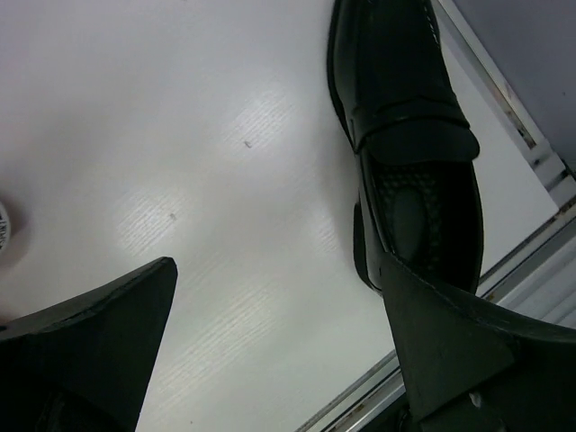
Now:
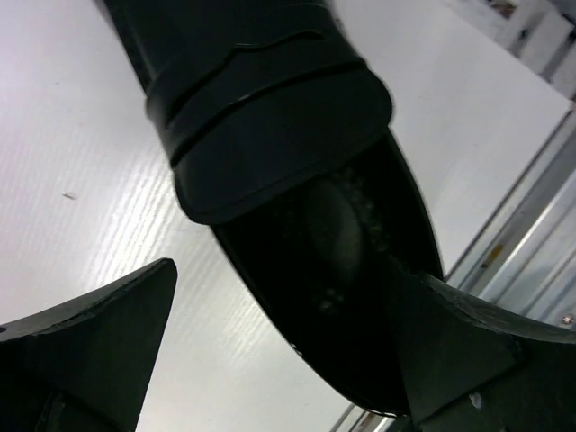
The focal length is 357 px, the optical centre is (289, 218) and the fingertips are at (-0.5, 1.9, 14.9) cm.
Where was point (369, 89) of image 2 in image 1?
[469, 138]
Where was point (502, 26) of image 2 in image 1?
[527, 151]
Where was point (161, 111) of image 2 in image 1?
[363, 113]
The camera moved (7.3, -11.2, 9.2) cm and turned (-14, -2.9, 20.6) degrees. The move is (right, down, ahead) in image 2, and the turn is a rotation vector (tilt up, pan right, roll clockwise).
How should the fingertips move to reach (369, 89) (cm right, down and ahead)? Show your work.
Match in image 1: (469, 138)
Lens distortion: small
Without the rotation = (469, 138) rotated by (14, 2.9, -20.6) degrees = (452, -36)
Shift in y = -36 − 89 = -125 px
Pixels from centre = -36 − 218 = -254 px
Depth = (focal length × move down − pixels from centre × move ahead) / shift = (357 × (-11.2) − (-254) × 9.2) / (-125) = (-3998.4 − (-2336.8)) / (-125) = -1661.6 / (-125) = 13.3 cm
Right of the camera = (x − centre x) × depth / focal length = (369 − 289) × 13.3 / 357 = 3.0 cm
Down from the camera = (y − centre y) × depth / focal length = (89 − 218) × 13.3 / 357 = -4.8 cm
From the fingertips = (right, down, depth) − fingertips = (3.0, -4.8, 13.3) − (-0.5, 1.9, 14.9) = (3.5, -6.7, -1.6) cm
Would the fingertips close on that exact spot? no
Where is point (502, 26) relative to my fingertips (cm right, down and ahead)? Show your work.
Match in image 1: (527, 151)
Lens distortion: small
Without the rotation = (527, 151) rotated by (14, 2.9, -20.6) degrees = (521, -48)
Shift in y = -48 − 26 = -74 px
Pixels from centre = -48 − 218 = -266 px
Depth = (focal length × move down − pixels from centre × move ahead) / shift = (357 × (-11.2) − (-266) × 9.2) / (-74) = (-3998.4 − (-2447.2)) / (-74) = -1551.2 / (-74) = 21.0 cm
Right of the camera ≈ 12.8 cm
Down from the camera ≈ -11.5 cm
From the fingertips = (right, down, depth) − fingertips = (12.8, -11.5, 21.0) − (-0.5, 1.9, 14.9) = (13.3, -13.4, 6.1) cm
Would the fingertips close on that exact spot? no
